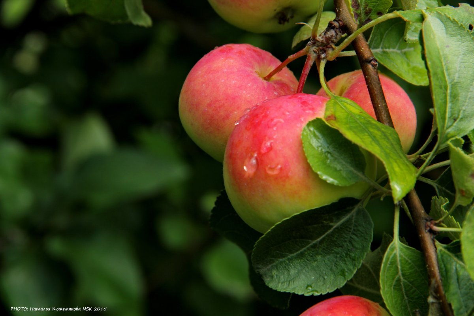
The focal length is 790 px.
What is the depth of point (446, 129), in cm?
33.2
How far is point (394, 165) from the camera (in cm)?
31.1
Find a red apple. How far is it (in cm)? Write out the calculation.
Pixel: (279, 163)
Endpoints: (270, 227), (284, 96)
Apparent size = √((284 − 270)² + (227 − 96)²) = 132 px
Real size ≈ 5.6 cm
Depth = focal length × real size / apparent size = 790 × 5.6 / 132 = 33.5 cm
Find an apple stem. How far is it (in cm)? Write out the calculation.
Pixel: (287, 62)
Endpoints: (263, 79), (309, 46)
Apparent size = √((309 − 263)² + (79 − 46)²) = 57 px
Real size ≈ 2.6 cm
Depth = focal length × real size / apparent size = 790 × 2.6 / 57 = 36.0 cm
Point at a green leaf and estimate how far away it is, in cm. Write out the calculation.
Pixel: (315, 249)
Endpoints: (260, 274), (371, 222)
Apparent size = √((371 − 260)² + (274 − 222)²) = 123 px
Real size ≈ 5.3 cm
Depth = focal length × real size / apparent size = 790 × 5.3 / 123 = 34.0 cm
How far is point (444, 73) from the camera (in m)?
0.328
